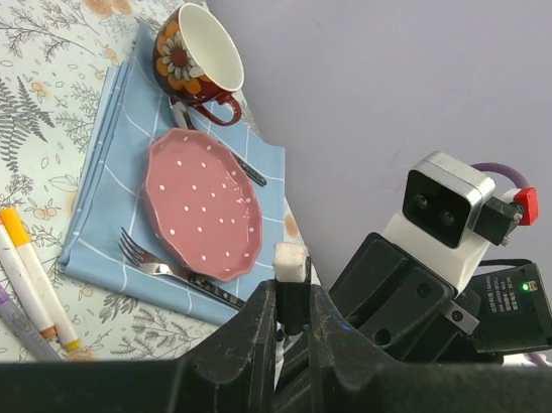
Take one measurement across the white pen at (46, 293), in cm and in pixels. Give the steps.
True span ≈ 12.2 cm
Edges: (5, 209), (74, 349)
Span in pixels = sqrt((74 - 5)^2 + (349 - 209)^2) = 156 px
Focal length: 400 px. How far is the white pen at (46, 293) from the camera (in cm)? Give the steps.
Depth = focal length * true span / span in pixels = 400 * 12.2 / 156 = 31.3 cm
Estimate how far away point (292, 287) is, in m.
0.13
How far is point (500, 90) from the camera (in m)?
0.56
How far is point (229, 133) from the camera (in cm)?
60.3
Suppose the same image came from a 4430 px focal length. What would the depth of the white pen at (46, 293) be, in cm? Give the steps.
Depth = focal length * true span / span in pixels = 4430 * 12.2 / 156 = 346.4 cm
